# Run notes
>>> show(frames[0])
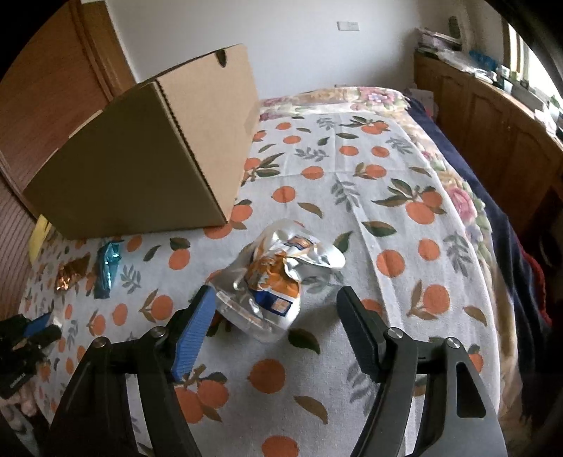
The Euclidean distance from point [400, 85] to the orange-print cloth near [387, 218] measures 2090mm.
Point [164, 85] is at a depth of 84mm.
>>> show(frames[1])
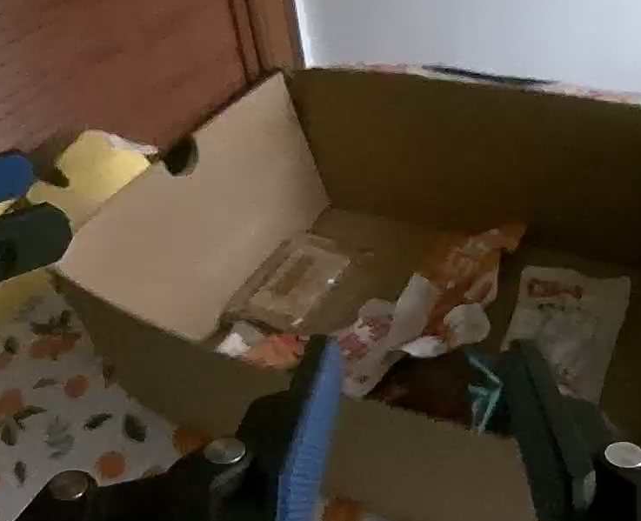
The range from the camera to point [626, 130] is 278mm.
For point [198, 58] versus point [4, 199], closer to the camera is point [4, 199].
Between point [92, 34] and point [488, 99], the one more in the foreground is point [488, 99].
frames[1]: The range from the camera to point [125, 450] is 308mm.
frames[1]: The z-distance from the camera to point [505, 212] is 364mm.
